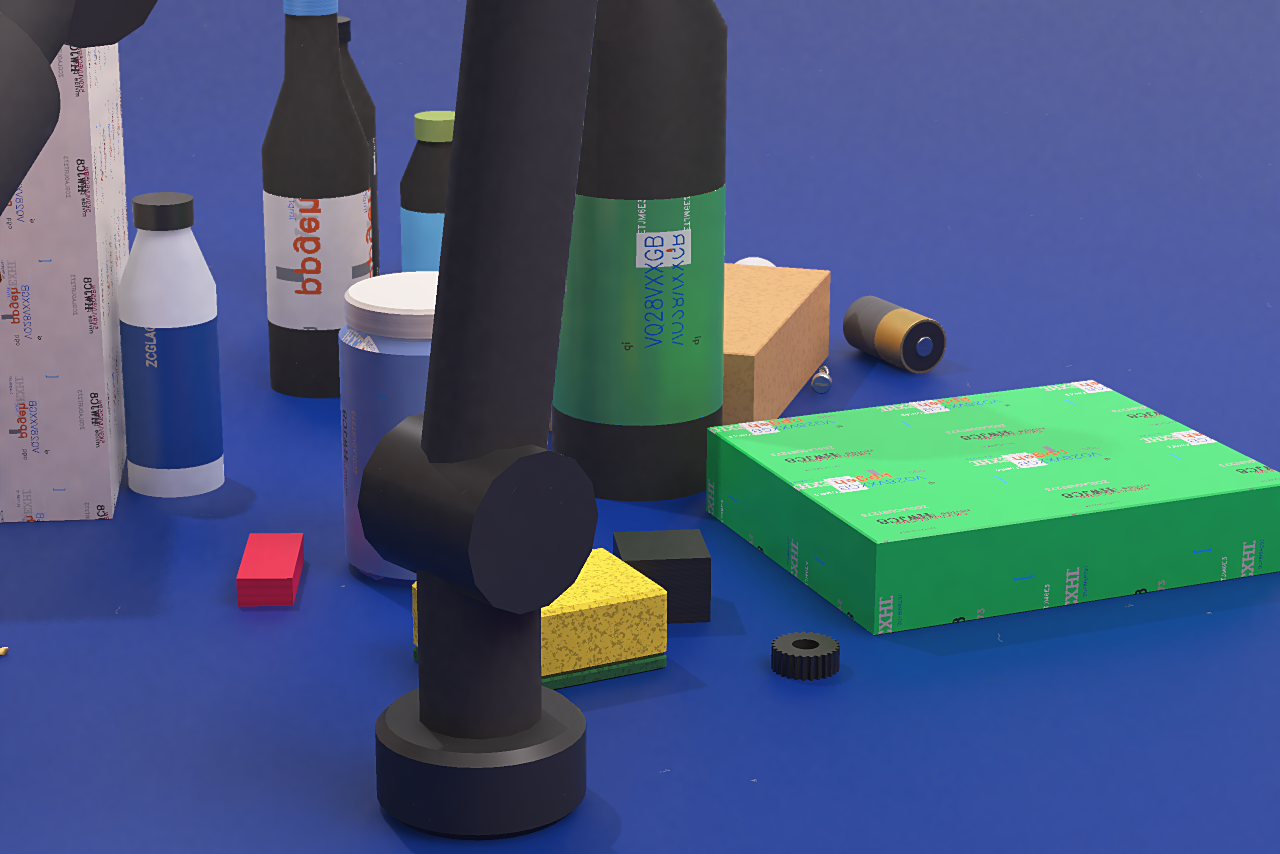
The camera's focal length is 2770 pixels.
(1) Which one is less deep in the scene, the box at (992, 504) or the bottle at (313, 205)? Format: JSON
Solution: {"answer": "box"}
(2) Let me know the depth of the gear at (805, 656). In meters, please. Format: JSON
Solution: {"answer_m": 1.17}
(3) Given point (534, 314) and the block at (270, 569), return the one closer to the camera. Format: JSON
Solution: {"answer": "point (534, 314)"}
